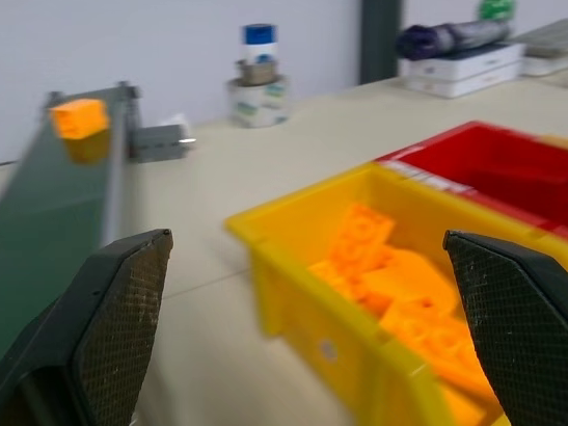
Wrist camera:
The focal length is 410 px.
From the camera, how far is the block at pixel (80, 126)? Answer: 0.418 meters from the camera.
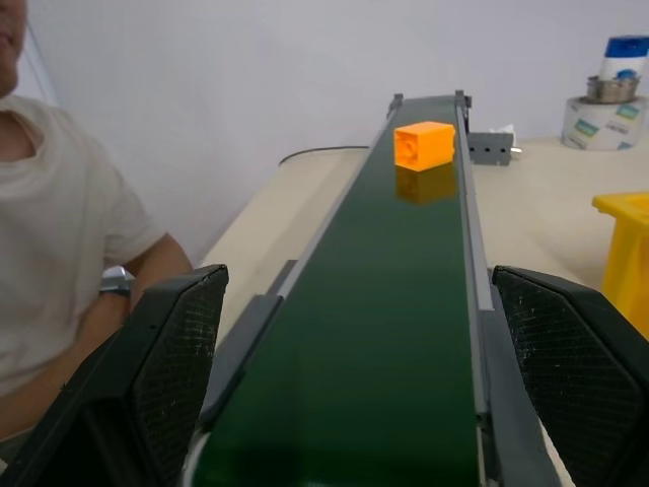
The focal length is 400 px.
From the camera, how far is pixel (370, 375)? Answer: 0.131 meters from the camera.
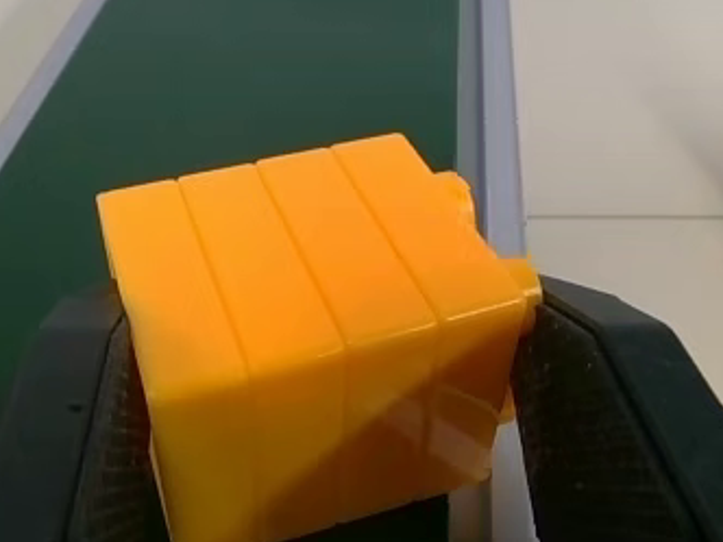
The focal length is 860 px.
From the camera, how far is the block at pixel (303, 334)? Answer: 0.087 meters from the camera.
